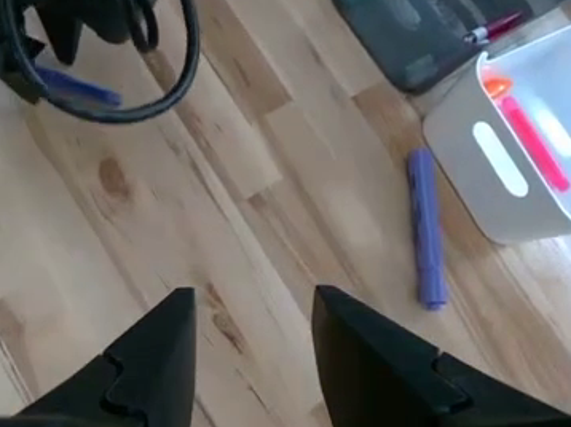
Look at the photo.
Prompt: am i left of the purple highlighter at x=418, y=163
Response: yes

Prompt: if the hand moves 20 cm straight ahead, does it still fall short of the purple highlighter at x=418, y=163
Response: yes

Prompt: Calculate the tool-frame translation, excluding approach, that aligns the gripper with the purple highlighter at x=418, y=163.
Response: 14.8 cm to the right / 4.4 cm down

